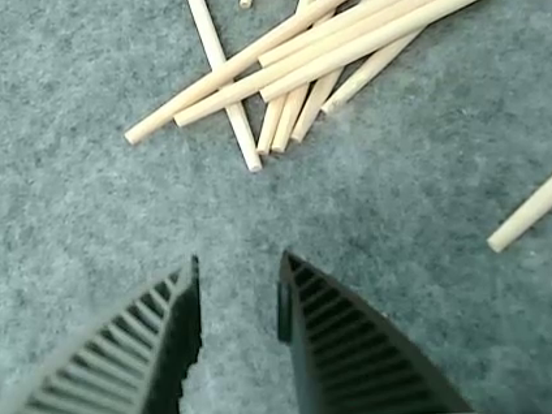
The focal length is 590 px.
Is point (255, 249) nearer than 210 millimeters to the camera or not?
yes
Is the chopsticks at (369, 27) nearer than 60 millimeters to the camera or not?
no
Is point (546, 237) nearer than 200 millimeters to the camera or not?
yes
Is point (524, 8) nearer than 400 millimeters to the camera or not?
yes
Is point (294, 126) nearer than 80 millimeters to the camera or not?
no
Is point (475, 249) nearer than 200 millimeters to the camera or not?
yes
